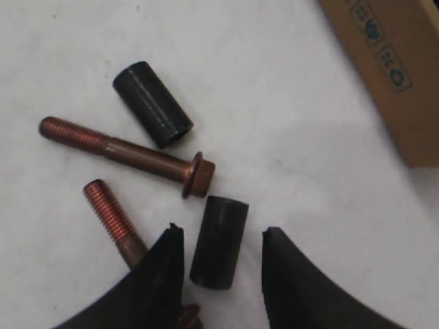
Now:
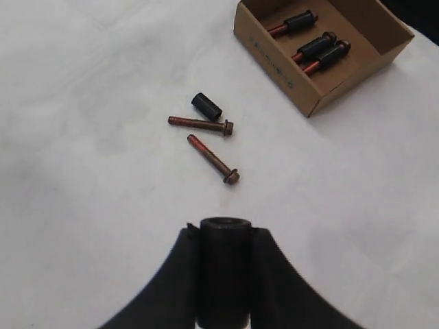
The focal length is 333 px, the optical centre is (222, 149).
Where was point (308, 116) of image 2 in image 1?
[411, 165]
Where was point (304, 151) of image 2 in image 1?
[383, 256]
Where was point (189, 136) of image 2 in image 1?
[91, 186]
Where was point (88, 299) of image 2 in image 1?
out of view
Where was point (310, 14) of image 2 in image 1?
out of view
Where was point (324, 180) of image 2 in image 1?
out of view
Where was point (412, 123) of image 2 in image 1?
out of view
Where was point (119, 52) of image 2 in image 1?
out of view
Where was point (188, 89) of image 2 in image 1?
[116, 43]
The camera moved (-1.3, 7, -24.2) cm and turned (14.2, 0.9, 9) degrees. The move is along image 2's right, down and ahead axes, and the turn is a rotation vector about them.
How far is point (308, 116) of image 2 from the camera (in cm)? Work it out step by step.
Match in image 1: (411, 165)
Lens distortion: small
Corrected for the turn = (411, 165) rotated by (-14.2, -0.9, -9) degrees = (417, 219)
Disparity in x = 417 - 308 = 109 px
Pixels from centre = 417 - 222 = 195 px
Depth = (focal length * move right - pixels from centre * move ahead) / disparity = (333 * (-1.3) - 195 * (-24.2)) / 109 = (-432.9 - (-4719)) / 109 = 4286.1 / 109 = 39.3 cm
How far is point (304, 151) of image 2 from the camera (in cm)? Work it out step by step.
Match in image 1: (383, 256)
Lens distortion: small
Corrected for the turn = (383, 256) rotated by (-14.2, -0.9, -9) degrees = (417, 325)
Disparity in y = 325 - 151 = 174 px
Pixels from centre = 325 - 149 = 176 px
Depth = (focal length * move down - pixels from centre * move ahead) / disparity = (333 * 7 - 176 * (-24.2)) / 174 = (2331 - (-4259.2)) / 174 = 6590.2 / 174 = 37.9 cm
